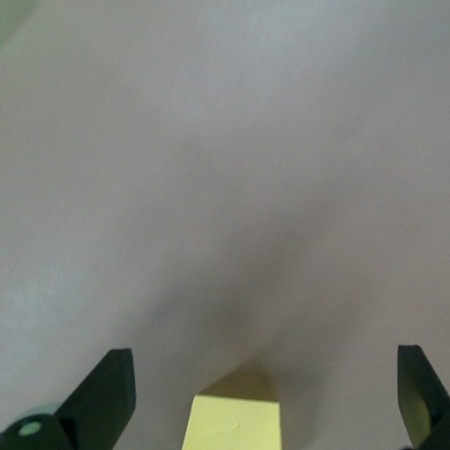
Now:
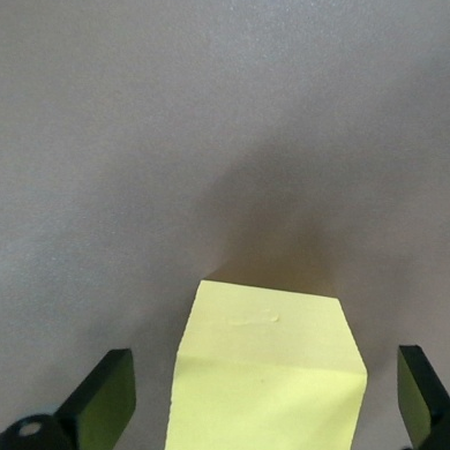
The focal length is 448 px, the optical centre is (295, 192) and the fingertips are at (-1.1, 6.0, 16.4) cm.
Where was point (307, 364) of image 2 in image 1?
out of view
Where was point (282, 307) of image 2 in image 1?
[241, 415]
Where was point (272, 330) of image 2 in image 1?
[233, 435]
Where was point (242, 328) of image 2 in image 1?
[216, 435]
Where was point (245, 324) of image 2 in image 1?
[218, 432]
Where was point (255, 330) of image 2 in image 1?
[223, 436]
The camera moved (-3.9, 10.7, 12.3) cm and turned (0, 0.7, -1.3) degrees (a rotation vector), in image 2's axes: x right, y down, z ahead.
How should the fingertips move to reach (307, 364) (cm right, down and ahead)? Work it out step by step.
In image 1: out of view, so can't triangulate
Estimated depth: about 15.1 cm
Right of the camera = (x - centre x) * depth / focal length = (307 - 295) * 15.1 / 448 = 0.4 cm
Down from the camera = (y - centre y) * depth / focal length = (364 - 192) * 15.1 / 448 = 5.8 cm
From the fingertips = (right, down, depth) - fingertips = (0.4, 5.8, 15.1) - (-1.1, 6.0, 16.4) = (1.5, -0.2, -1.3) cm
Between the fingers? yes
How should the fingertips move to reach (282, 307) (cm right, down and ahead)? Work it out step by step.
In image 1: (241, 415)
Lens distortion: small
Corrected for the turn = (241, 415) rotated by (0, -0.7, 1.3) degrees = (230, 414)
Parallax in y = 414 - 307 = 107 px
Pixels from centre = 414 - 192 = 222 px
Depth = (focal length * move down - pixels from centre * move ahead) / parallax = (448 * 10.7 - 222 * 12.3) / 107 = (4793.6 - 2730.6) / 107 = 2063 / 107 = 19.3 cm
Right of the camera = (x - centre x) * depth / focal length = (282 - 295) * 19.3 / 448 = -0.6 cm
Down from the camera = (y - centre y) * depth / focal length = (307 - 192) * 19.3 / 448 = 5.0 cm
From the fingertips = (right, down, depth) - fingertips = (-0.6, 5.0, 19.3) - (-1.1, 6.0, 16.4) = (0.5, -1.0, 2.9) cm
Between the fingers? no
